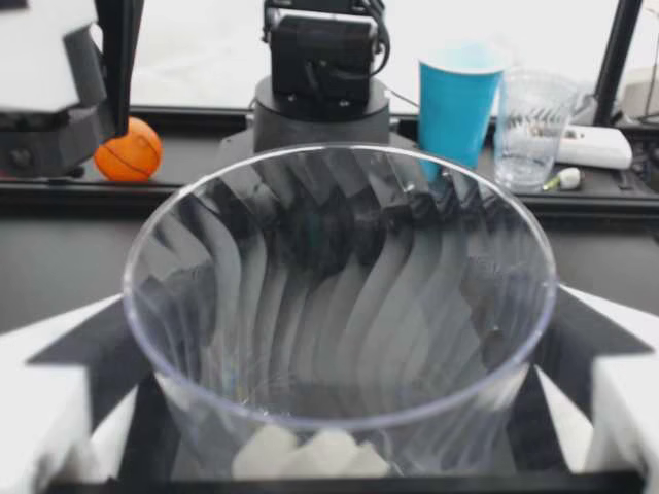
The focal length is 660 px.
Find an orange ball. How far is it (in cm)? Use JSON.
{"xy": [129, 149], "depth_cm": 59.9}
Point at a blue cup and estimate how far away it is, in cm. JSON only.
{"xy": [457, 98], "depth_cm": 62.1}
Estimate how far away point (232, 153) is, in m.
0.636
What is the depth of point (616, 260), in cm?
56.2
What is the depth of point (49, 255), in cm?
53.2
